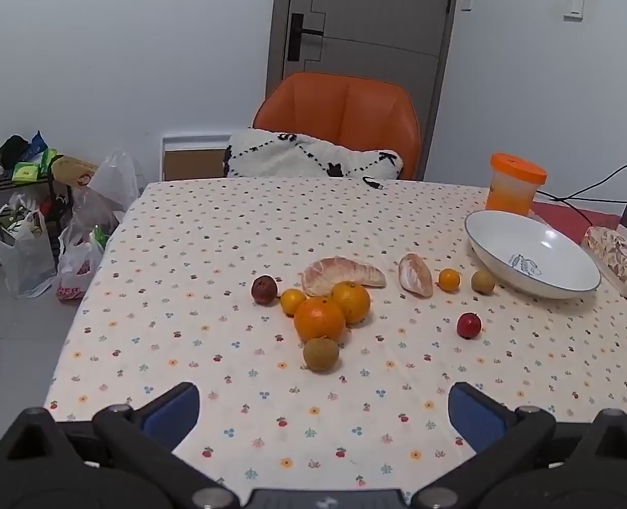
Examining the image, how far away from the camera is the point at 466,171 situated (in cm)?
163.6

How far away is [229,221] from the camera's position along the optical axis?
49.3 centimetres

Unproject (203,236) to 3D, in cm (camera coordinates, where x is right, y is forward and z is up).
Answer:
(-13.2, 45.5, 2.3)

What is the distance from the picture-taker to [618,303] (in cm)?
40.5

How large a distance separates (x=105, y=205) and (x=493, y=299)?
1.609 meters

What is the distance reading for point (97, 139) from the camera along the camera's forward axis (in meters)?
1.564

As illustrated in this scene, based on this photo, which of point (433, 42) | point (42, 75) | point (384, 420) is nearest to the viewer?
point (384, 420)

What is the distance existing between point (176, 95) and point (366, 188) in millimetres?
1322

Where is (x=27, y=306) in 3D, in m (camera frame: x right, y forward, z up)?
(-1.265, 1.347, -0.188)

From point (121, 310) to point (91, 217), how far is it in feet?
4.836

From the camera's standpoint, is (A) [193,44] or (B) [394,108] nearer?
(B) [394,108]

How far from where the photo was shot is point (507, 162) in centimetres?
54.9

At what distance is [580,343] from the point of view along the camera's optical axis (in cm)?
33.9

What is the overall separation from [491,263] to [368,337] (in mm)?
191

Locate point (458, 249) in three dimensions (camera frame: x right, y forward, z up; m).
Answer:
(0.192, 0.488, 0.010)

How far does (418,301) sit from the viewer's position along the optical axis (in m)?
0.379

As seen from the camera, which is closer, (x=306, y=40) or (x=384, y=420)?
(x=384, y=420)

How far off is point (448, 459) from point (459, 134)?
1705mm

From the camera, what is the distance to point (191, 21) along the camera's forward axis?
4.621 feet

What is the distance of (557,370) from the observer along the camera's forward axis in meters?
0.302

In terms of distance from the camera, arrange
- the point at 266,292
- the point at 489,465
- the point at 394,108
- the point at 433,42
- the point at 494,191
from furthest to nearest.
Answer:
the point at 433,42
the point at 394,108
the point at 494,191
the point at 266,292
the point at 489,465

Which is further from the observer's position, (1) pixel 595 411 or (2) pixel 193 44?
(2) pixel 193 44

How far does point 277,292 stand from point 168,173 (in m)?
1.488
